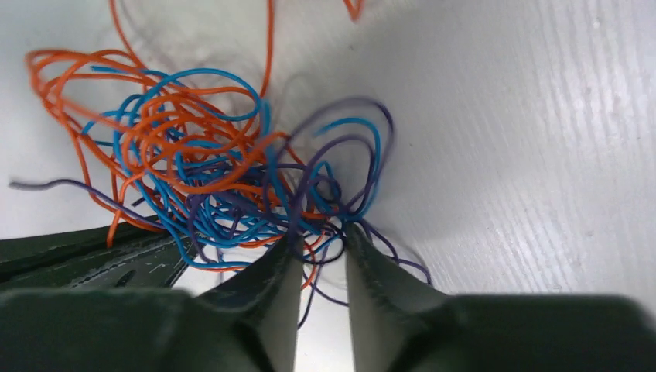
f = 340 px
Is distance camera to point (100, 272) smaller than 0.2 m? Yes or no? Yes.
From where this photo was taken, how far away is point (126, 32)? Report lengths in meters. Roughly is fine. Its depth is about 0.14 m.
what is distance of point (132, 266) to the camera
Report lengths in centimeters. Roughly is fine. Point (132, 266) sits about 14 cm away.
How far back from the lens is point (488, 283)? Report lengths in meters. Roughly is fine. Maybe 0.15 m.
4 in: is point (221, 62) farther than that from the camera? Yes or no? Yes.
